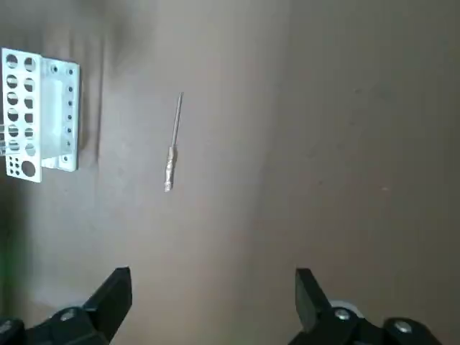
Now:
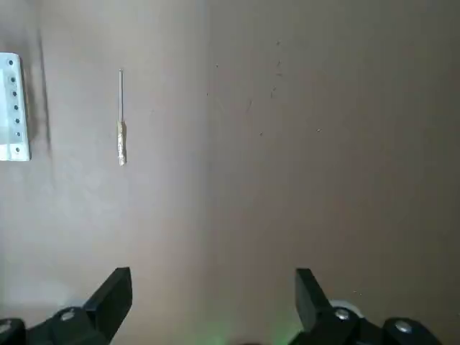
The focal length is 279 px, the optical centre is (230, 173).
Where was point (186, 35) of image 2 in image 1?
[257, 67]
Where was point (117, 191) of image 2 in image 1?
[158, 215]
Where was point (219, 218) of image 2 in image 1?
[260, 261]
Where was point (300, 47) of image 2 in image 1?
[382, 98]
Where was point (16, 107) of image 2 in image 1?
[69, 117]
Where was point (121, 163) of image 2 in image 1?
[167, 189]
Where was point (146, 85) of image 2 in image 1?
[205, 114]
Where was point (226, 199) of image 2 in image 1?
[271, 243]
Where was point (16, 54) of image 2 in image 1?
[77, 65]
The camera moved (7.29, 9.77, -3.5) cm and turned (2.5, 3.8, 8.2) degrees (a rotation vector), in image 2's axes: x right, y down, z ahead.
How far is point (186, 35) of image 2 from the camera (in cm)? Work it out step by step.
In image 1: (257, 67)
Lens distortion: small
With the camera's turn undone = (257, 67) rotated by (-2.5, -3.8, -8.2) degrees = (224, 80)
Shift in y = 80 − 35 = 45 px
Pixels from centre = 80 − 173 = -93 px
Depth = (focal length × move down − pixels from centre × move ahead) ÷ shift = (279 × 9.77 − (-93) × (-3.5)) ÷ 45 = (2725.83 − 325.5) ÷ 45 = 2400.33 ÷ 45 = 53.3 cm
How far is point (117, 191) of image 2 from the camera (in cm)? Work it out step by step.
In image 1: (158, 215)
Lens distortion: small
With the camera's turn undone = (158, 215) rotated by (-2.5, -3.8, -8.2) degrees = (145, 240)
Shift in y = 240 − 191 = 49 px
Pixels from centre = 240 − 173 = 67 px
Depth = (focal length × move down − pixels from centre × move ahead) ÷ shift = (279 × 9.77 − 67 × (-3.5)) ÷ 49 = (2725.83 − (-234.5)) ÷ 49 = 2960.33 ÷ 49 = 60.4 cm
